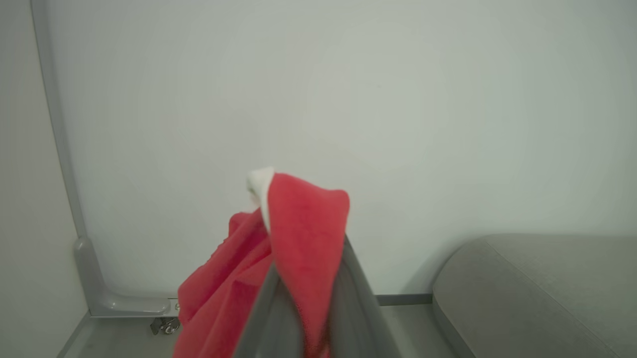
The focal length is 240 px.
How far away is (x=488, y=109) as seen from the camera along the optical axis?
20.83 inches

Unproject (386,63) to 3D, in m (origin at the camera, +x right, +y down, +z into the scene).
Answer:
(0.127, -0.203, 0.451)

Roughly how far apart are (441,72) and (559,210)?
64.0 centimetres

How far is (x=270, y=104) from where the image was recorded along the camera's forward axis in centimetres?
44.2

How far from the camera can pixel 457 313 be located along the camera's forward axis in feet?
1.995

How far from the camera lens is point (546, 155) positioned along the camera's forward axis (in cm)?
61.5

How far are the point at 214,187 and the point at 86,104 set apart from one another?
0.248m

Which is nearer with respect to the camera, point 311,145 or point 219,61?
point 219,61

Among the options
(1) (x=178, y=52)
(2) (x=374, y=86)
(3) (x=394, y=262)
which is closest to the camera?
(1) (x=178, y=52)

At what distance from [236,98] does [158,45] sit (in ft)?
0.453

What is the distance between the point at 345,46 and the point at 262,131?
21.3 cm

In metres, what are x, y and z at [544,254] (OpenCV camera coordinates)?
(0.511, 0.186, 0.528)

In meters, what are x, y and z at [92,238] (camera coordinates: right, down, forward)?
(-0.459, 0.135, 0.474)

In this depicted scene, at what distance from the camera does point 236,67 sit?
40.7cm

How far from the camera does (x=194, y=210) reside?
501 millimetres

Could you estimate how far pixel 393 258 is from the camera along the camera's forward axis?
681mm

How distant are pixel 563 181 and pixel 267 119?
83.7 cm

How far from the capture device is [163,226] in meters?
0.501

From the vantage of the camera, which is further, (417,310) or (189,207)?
(417,310)

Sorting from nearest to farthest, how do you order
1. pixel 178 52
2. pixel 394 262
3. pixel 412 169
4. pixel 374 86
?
pixel 178 52
pixel 374 86
pixel 412 169
pixel 394 262

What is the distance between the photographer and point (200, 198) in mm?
492

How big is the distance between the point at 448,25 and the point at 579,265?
0.583m

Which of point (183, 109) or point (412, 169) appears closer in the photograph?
point (183, 109)
